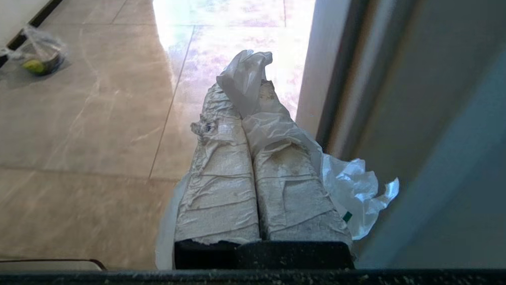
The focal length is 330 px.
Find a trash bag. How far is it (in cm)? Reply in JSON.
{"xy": [43, 52], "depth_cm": 128.0}
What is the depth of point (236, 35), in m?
1.472
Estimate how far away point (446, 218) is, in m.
0.433
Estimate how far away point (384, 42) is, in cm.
28.3
